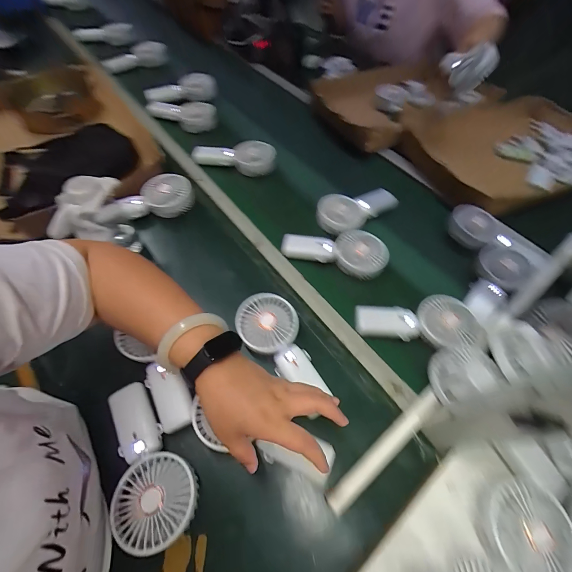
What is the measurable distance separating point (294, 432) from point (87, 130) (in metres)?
0.738

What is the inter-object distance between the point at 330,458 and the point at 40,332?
33.8cm

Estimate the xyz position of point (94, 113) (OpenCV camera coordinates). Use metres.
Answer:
(-0.486, -0.438, 0.722)

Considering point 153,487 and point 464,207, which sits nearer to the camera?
point 153,487

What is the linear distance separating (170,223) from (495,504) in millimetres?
621

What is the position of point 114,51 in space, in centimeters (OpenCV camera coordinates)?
(-50.1, -68.4, 83.0)

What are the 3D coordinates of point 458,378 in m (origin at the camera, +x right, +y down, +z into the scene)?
(0.222, 0.119, 0.365)

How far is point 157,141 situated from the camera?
2.122 feet

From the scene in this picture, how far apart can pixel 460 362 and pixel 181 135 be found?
0.771m

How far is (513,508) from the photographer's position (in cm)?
30.0

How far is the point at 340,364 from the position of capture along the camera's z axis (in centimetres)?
42.7

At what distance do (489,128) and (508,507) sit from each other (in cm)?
97.9

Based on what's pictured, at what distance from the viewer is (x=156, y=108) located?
27.88 inches

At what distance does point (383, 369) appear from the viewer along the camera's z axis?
0.440m

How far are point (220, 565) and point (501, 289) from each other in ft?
1.899

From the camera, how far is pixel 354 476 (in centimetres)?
34.7

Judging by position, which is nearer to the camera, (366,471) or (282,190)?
(366,471)

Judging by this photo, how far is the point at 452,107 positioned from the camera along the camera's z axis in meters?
0.797

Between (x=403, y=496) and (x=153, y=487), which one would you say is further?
(x=403, y=496)

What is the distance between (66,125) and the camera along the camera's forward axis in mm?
625

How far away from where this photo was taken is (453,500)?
1.093ft

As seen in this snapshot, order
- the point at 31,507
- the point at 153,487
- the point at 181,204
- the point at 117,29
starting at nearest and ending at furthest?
the point at 31,507 → the point at 153,487 → the point at 181,204 → the point at 117,29

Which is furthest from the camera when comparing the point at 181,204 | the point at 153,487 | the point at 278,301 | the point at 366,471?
the point at 181,204
